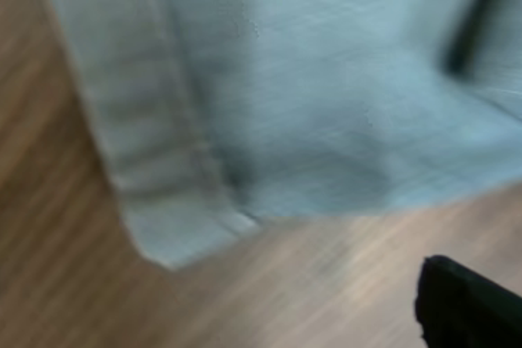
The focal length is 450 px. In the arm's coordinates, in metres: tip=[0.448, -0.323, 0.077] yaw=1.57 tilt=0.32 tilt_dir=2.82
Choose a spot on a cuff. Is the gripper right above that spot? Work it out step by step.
Cuff: at (165, 167)
Where the gripper would land: (185, 167)
Offset right in the image ≈ -0.008 m
Offset up in the image ≈ 0.001 m
Image right, in the arm's axes = (cos(yaw), sin(yaw)) = (cos(1.57), sin(1.57)) = (0.001, 1.000)
Image up, in the arm's axes = (-sin(yaw), cos(yaw)) = (-1.000, 0.001)
Move = offset right × image right + offset up × image up = -0.008 × (0.001, 1.000) + 0.001 × (-1.000, 0.001) = (-0.001, -0.008) m
New position = tip + move = (0.448, -0.323) + (-0.001, -0.008) = (0.447, -0.331) m
Distance to move = √((-0.001)² + (-0.008)²) = 0.008 m
Lined up (within 0.02 m)? 0.008 < 0.02, so yes
